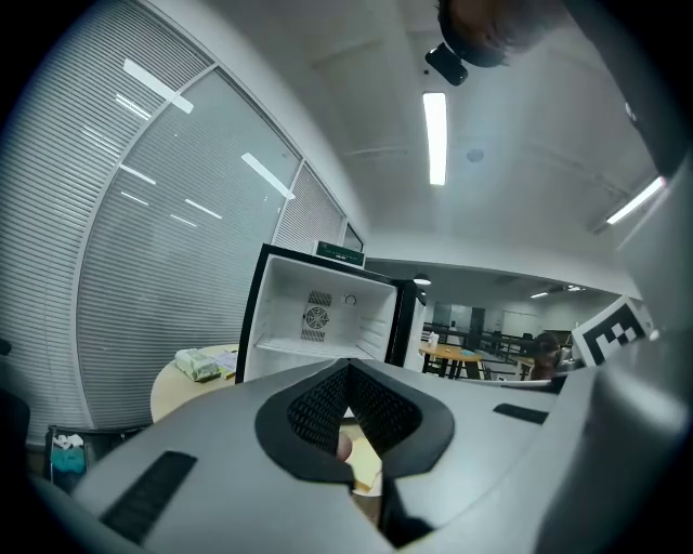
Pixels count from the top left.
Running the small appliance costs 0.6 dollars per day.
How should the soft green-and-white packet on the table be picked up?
Gently, without squeezing hard

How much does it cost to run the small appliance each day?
It costs 0.6 dollars per day.

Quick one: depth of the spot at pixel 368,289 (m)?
About 0.54 m.

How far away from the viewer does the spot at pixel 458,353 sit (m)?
About 1.75 m.

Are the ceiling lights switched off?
No

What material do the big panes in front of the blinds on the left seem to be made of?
Glass

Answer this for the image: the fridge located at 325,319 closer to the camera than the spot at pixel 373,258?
Yes.

